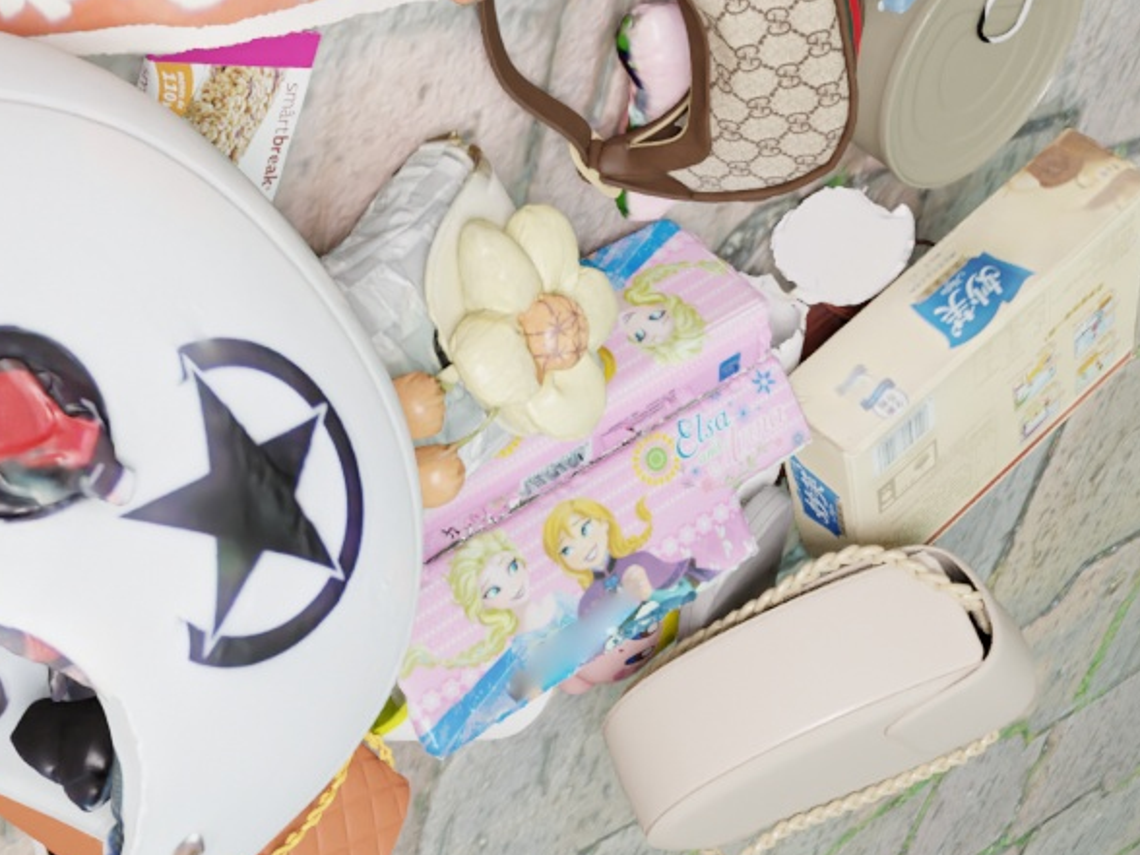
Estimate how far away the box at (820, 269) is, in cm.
87.3
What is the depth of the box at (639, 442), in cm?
74.4
